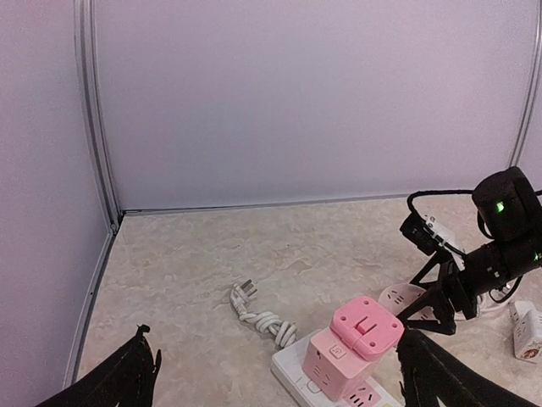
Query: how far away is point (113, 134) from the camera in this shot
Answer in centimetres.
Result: 52.5
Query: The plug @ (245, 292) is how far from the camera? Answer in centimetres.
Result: 42.3
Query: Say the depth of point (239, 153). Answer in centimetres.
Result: 60.5
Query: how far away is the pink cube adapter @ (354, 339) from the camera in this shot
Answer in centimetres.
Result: 25.3
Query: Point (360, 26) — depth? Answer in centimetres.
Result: 51.4
